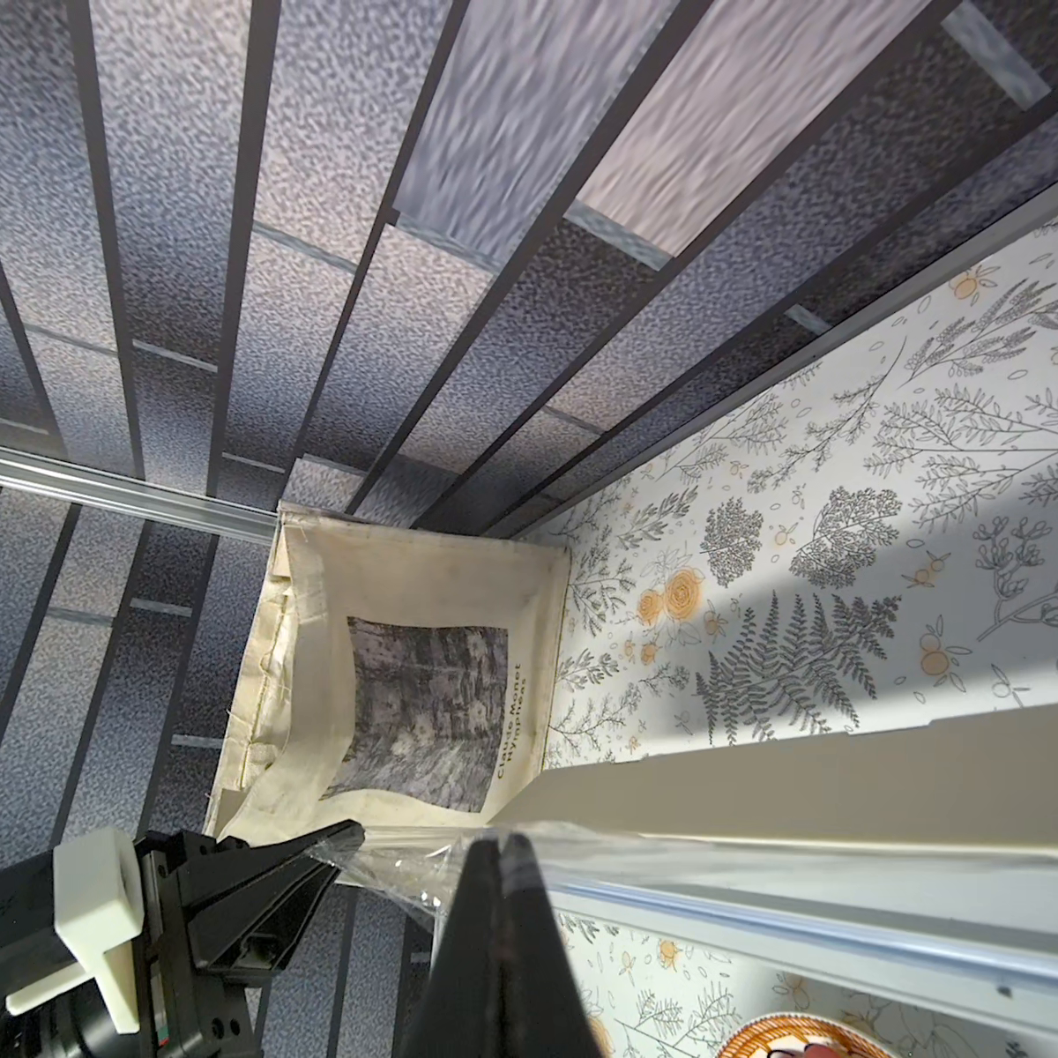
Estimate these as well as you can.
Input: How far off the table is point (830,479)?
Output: 0.0 cm
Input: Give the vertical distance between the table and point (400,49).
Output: 31.8 cm
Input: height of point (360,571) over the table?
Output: 22.6 cm
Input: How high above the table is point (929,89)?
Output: 7.5 cm
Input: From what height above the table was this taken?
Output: 34.0 cm
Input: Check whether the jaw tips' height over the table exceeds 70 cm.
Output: nope
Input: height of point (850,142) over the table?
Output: 8.4 cm
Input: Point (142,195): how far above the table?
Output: 44.3 cm
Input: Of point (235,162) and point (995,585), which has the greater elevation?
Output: point (235,162)
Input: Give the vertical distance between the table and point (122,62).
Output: 44.9 cm
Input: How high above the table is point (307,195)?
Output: 34.5 cm
